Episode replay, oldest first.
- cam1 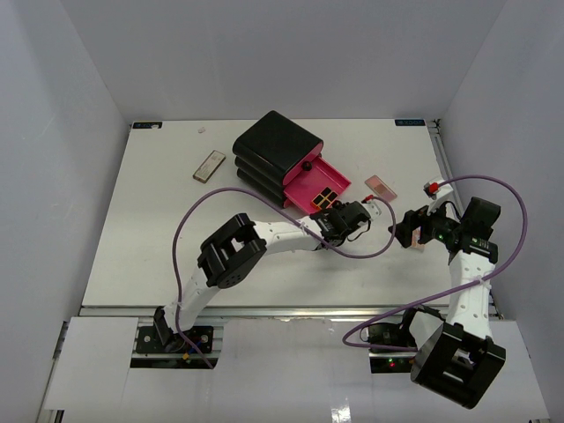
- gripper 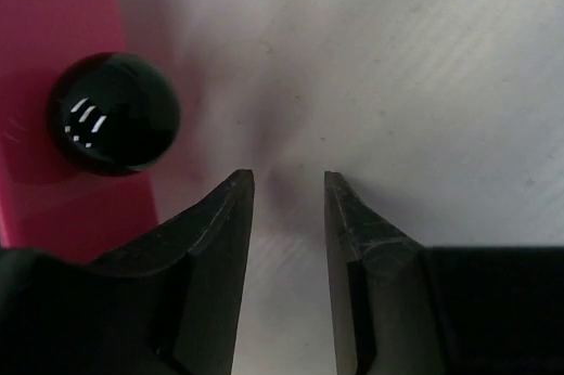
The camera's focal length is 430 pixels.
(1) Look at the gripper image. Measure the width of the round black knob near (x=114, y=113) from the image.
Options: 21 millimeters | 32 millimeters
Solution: 32 millimeters
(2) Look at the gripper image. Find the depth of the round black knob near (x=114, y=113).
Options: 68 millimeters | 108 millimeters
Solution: 108 millimeters
